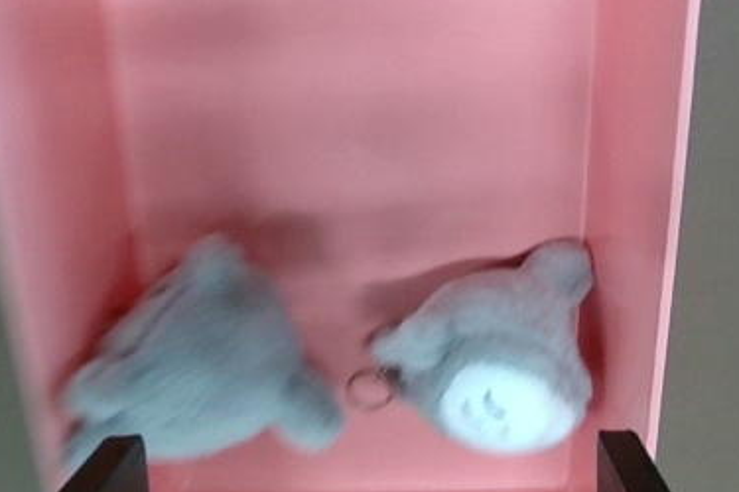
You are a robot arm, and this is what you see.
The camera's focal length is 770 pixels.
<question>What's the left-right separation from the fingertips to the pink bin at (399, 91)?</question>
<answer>Right by 0.2 centimeters</answer>
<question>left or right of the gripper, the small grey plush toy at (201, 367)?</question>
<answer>Left</answer>
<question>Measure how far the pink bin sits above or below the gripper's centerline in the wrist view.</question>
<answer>Up by 7.3 centimeters</answer>
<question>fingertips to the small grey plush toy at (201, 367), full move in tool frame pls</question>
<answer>Left by 8.0 centimeters, down by 4.1 centimeters, forward by 15.1 centimeters</answer>
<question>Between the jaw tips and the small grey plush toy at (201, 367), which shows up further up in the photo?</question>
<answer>The small grey plush toy at (201, 367)</answer>
